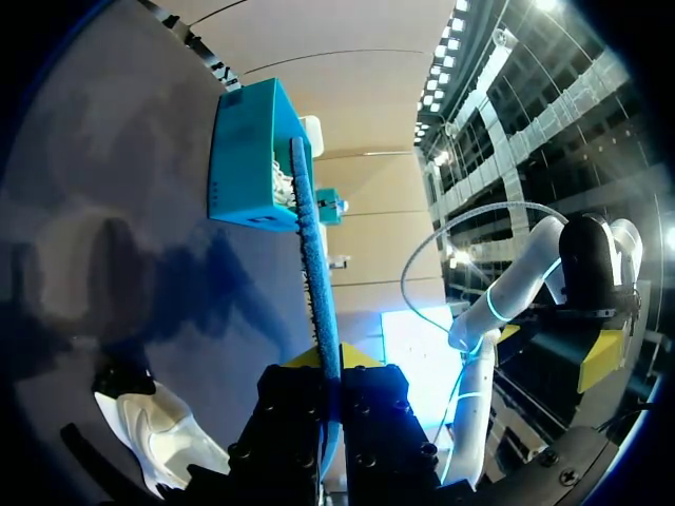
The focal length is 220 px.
Which one is closer to the lens, the surface at (442, 111) or the surface at (355, 311), in this image? Answer in a sentence.
The surface at (355, 311) is nearer.

how far past the surface at (173, 153) is the surface at (445, 215), depth-wise
Tell me briefly.
by 6.45m

How far does the camera sit from the surface at (409, 239)? Tell me briefly.
About 2.29m from the camera.

